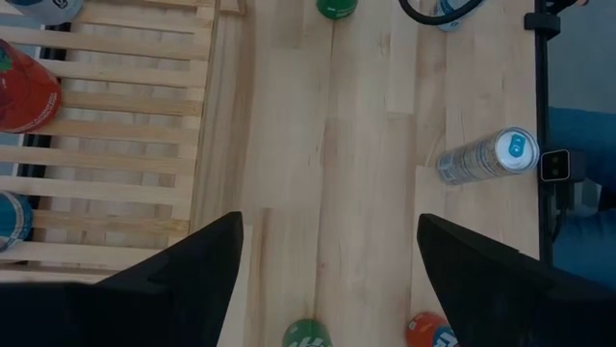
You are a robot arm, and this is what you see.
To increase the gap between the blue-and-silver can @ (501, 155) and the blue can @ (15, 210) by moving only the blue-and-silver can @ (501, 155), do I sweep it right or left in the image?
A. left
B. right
B. right
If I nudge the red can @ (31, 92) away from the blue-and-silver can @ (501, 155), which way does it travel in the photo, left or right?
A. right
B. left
B. left
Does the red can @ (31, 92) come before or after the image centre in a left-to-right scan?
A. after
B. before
B. before
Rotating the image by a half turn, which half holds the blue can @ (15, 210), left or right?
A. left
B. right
B. right
